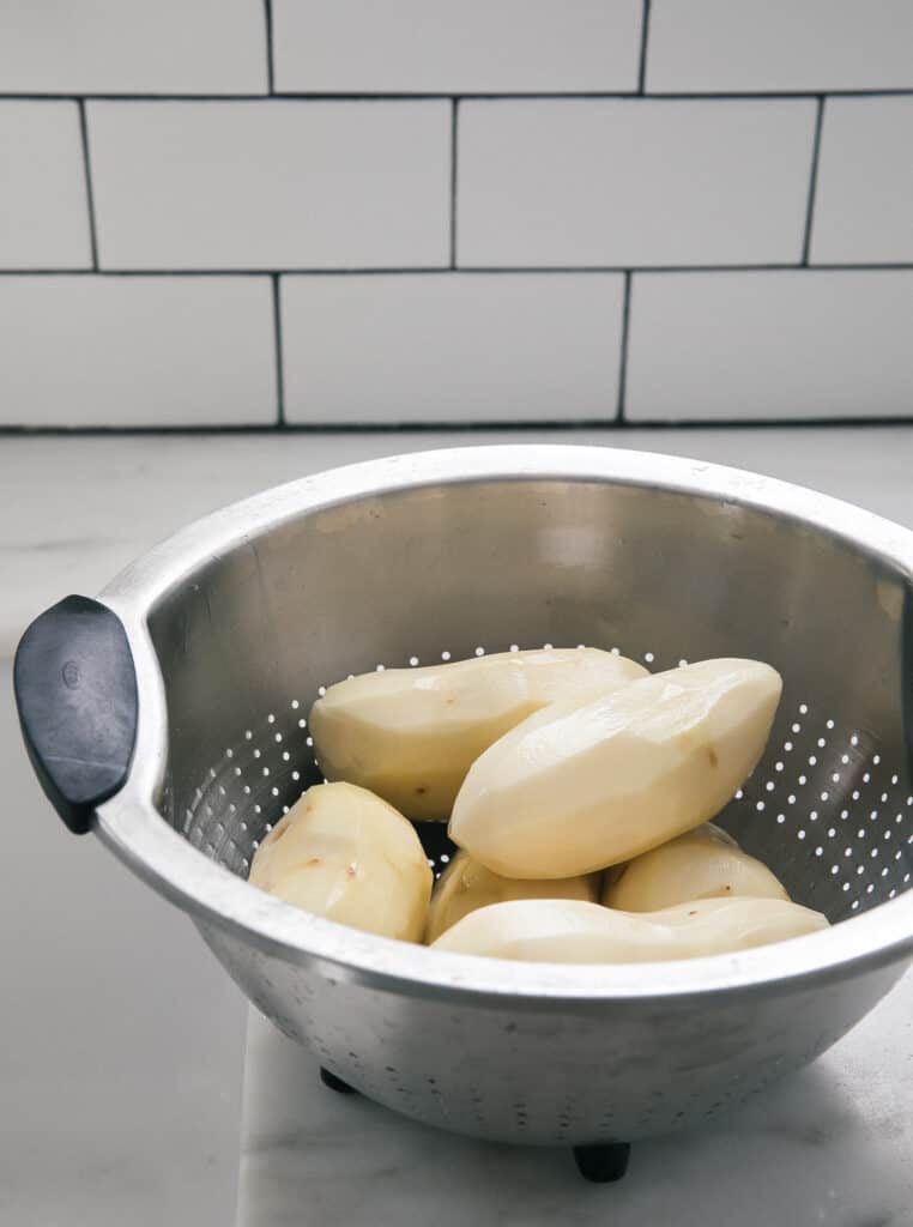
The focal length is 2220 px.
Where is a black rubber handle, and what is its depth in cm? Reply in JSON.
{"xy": [78, 705], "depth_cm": 65.7}
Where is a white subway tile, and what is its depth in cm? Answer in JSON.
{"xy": [270, 183], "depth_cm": 104.5}
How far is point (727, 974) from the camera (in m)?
0.572
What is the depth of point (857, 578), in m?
0.749
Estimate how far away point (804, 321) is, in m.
1.091
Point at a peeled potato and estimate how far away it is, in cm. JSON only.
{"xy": [626, 931], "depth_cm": 62.9}
